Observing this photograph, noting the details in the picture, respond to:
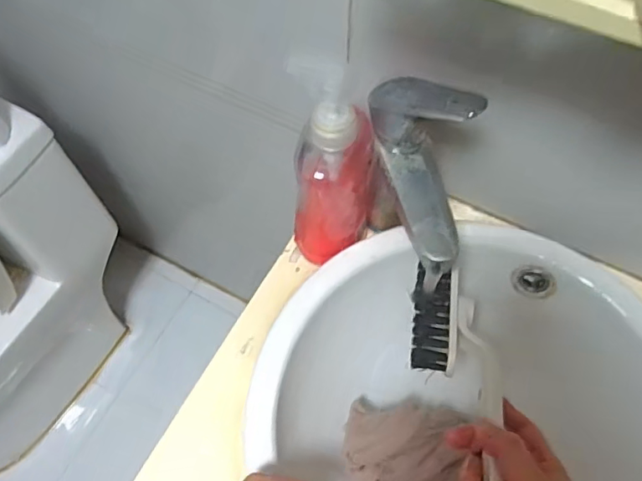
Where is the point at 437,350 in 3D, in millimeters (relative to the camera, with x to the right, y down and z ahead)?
(94, 89, 446)

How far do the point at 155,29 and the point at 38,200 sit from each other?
51.1cm

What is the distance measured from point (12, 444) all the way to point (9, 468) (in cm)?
5.4

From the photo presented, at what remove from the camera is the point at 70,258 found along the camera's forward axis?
40.11 inches

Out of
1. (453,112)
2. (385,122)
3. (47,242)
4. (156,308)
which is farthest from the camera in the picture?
(156,308)

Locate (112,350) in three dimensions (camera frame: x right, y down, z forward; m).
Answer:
(-0.520, 0.274, 1.362)

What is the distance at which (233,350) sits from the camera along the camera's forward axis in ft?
1.719

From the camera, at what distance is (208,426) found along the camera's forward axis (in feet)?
1.643

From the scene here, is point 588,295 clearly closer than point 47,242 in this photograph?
Yes

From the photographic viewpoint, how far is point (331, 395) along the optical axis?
54.6 centimetres

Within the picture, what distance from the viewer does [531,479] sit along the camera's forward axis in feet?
1.198

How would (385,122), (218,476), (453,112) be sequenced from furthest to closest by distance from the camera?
(218,476)
(385,122)
(453,112)

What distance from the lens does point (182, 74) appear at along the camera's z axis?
1.300 meters

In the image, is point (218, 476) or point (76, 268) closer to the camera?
point (218, 476)

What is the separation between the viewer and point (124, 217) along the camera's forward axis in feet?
4.611

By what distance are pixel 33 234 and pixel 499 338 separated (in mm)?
781

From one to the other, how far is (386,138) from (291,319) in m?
0.180

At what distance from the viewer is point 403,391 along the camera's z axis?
605 mm

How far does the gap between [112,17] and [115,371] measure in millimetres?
824

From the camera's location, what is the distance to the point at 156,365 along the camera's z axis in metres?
1.404

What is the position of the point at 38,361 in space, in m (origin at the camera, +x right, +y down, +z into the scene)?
(-0.590, 0.254, 1.141)

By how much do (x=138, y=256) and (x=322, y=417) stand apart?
104.1cm

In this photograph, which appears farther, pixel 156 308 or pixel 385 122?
pixel 156 308
